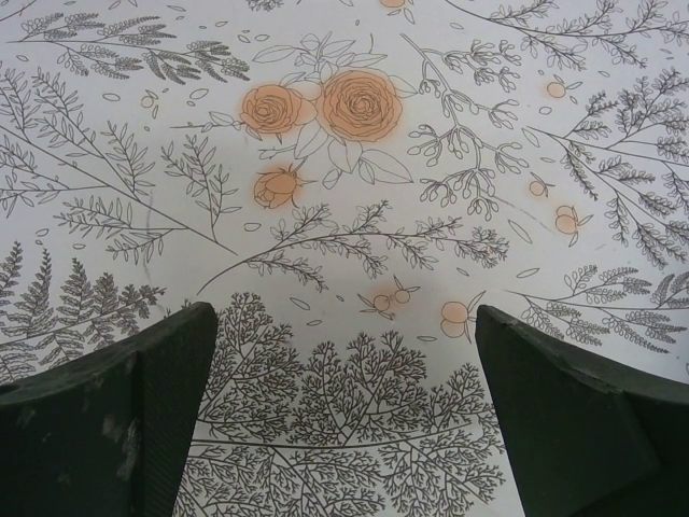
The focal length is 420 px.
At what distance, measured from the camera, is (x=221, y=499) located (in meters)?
0.153

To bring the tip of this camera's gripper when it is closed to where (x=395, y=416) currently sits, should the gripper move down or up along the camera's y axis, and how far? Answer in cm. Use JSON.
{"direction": "down", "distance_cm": 4.2}

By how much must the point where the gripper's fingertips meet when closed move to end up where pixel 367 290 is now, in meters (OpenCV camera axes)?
(0.010, -0.006, 0.026)

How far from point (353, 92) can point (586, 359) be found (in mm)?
155

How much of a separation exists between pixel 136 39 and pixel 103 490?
20.1cm

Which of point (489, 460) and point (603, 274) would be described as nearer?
point (489, 460)

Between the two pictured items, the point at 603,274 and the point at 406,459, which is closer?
the point at 406,459

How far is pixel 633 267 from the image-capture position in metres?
0.183

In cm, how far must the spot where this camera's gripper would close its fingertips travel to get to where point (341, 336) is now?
2.4

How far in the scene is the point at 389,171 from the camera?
190 millimetres

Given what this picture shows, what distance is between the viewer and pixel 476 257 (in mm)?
181

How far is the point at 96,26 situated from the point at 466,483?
0.263m

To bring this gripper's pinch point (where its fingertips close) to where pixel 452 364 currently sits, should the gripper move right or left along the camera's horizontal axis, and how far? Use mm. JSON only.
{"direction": "right", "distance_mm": 44}

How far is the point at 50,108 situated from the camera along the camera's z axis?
191 millimetres

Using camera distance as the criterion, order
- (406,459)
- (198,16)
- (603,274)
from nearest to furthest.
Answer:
(406,459)
(603,274)
(198,16)

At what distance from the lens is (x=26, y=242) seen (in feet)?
0.573

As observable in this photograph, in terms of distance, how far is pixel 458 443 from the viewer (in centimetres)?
16.2

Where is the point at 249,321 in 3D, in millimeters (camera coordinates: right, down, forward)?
(-37, 25, 170)

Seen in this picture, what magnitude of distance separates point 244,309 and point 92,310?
6.1 cm

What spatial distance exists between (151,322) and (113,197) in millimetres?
58

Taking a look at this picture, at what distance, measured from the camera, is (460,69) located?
0.675ft

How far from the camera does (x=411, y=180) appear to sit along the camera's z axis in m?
0.189

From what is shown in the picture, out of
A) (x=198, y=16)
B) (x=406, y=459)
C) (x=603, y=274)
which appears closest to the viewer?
(x=406, y=459)

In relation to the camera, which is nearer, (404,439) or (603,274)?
(404,439)

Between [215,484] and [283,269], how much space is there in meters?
0.085

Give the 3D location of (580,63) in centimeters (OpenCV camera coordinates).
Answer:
(12.1, -9.9, 21.0)

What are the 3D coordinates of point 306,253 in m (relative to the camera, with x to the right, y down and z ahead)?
(-0.014, -0.002, 0.178)
